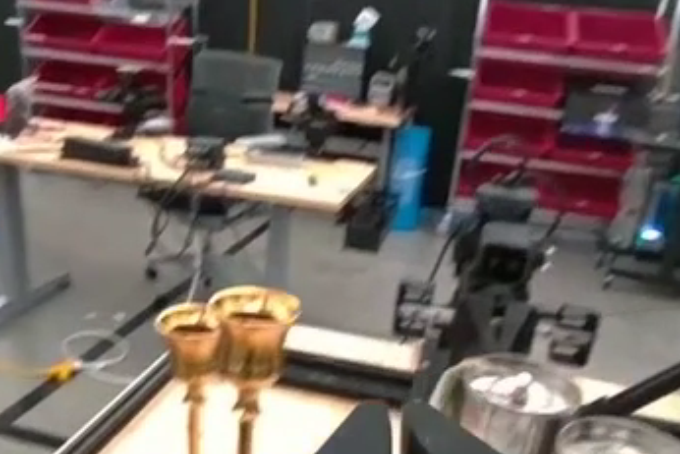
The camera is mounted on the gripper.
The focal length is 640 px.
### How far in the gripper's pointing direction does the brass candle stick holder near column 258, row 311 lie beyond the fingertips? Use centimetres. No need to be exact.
12 cm

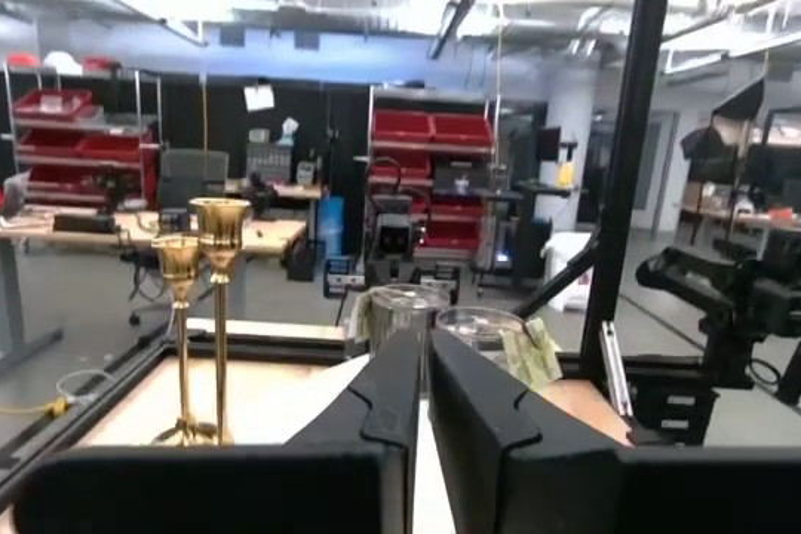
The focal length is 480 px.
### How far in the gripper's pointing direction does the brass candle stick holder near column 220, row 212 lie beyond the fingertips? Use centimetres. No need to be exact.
15 cm

